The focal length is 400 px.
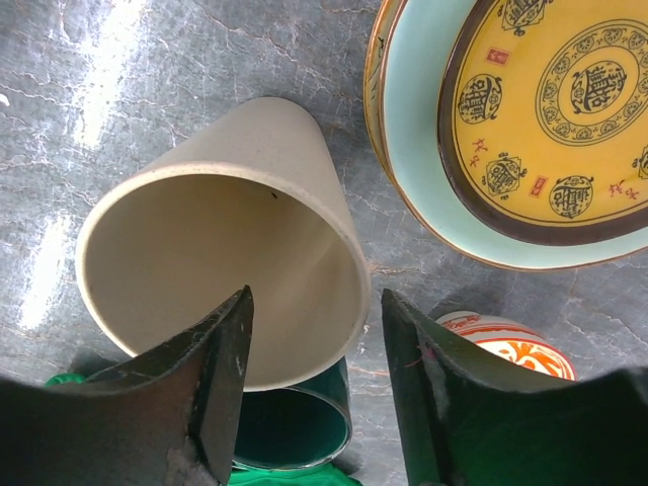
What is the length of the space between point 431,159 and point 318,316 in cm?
9.8

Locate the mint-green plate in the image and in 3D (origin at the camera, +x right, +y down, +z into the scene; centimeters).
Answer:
(425, 132), at (4.9, -5.3, 18.7)

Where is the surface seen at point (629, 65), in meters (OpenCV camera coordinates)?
(0.138, -0.080, 0.176)

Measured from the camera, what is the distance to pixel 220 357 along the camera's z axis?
0.099 metres

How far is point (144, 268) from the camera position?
142 millimetres

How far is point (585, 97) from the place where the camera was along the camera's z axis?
18.4 centimetres

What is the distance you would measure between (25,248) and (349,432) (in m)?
0.245

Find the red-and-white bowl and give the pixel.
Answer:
(506, 349)

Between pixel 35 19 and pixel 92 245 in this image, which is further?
pixel 35 19

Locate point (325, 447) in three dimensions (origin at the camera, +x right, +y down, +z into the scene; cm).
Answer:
(0.2, 13.2, 25.5)

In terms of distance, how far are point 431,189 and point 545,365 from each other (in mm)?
130

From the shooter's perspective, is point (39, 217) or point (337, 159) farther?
point (39, 217)

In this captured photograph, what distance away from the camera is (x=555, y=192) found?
8.22 inches

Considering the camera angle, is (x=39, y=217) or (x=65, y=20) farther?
(x=39, y=217)

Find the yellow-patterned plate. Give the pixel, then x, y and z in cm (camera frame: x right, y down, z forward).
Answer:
(547,111), at (10.8, -6.3, 18.8)

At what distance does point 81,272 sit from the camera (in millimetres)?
112

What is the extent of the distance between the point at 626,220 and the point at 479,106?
4.09 inches

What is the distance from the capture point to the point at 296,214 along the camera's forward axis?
230 millimetres

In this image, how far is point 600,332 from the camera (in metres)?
0.306

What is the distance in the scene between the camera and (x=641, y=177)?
7.96 inches
